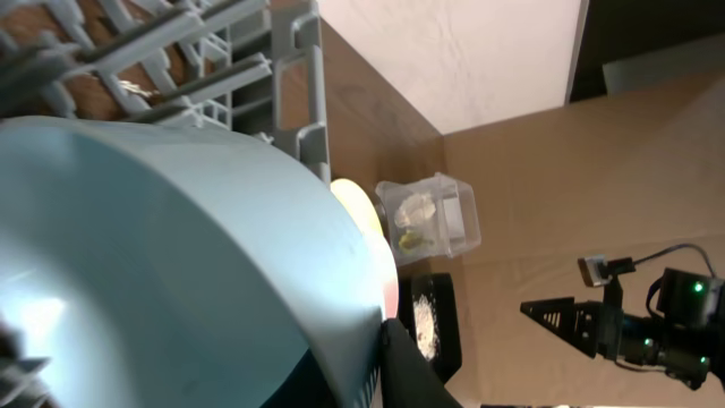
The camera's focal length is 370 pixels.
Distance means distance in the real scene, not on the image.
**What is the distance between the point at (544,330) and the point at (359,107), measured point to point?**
~0.82 metres

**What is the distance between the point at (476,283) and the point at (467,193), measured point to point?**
~0.38 metres

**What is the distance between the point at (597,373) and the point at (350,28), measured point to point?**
~1.03 metres

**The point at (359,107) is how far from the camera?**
~0.60 metres

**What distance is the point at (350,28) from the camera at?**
~0.57 metres

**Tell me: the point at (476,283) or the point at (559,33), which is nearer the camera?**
the point at (559,33)

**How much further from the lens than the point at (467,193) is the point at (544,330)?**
~0.18 metres

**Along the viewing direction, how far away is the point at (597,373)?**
~0.95 metres

